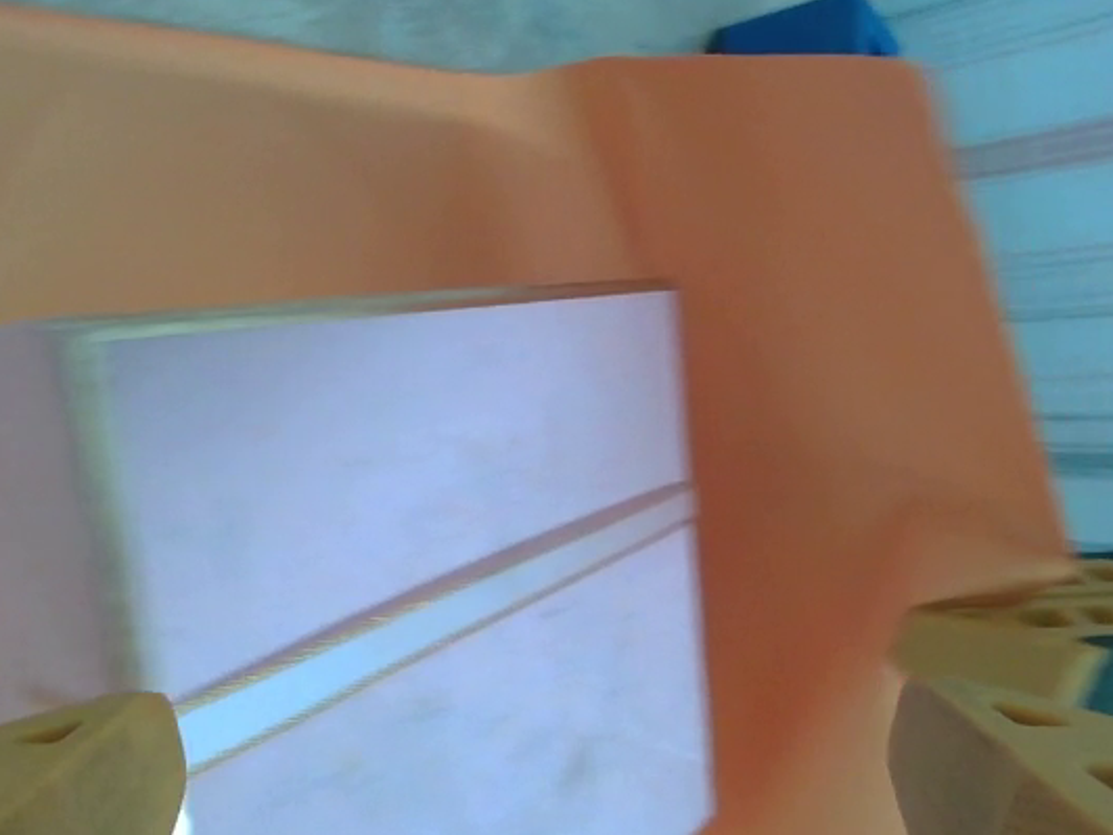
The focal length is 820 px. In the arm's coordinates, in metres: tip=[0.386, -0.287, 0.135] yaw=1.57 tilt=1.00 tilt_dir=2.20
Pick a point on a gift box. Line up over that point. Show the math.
Gift box: pixel (383, 528)
Where the gripper would land: (295, 659)
Offset right in the picture ≈ 0.016 m
Offset up in the picture ≈ 0.019 m
Picture right, in the arm's axes = (cos(yaw), sin(yaw)) = (cos(1.57), sin(1.57)) = (0.001, 1.000)
Picture up, in the arm's axes = (-sin(yaw), cos(yaw)) = (-1.000, 0.001)
Move = offset right · picture right + offset up · picture up = 0.016 · (0.001, 1.000) + 0.019 · (-1.000, 0.001) = (-0.019, 0.016) m
Goal = tip + move = (0.386, -0.287) + (-0.019, 0.016) = (0.367, -0.271) m
Length of the move = √((-0.019)² + 0.016²) = 0.025 m
Lined up already (within 0.02 m)? 0.025 ≥ 0.02, so no
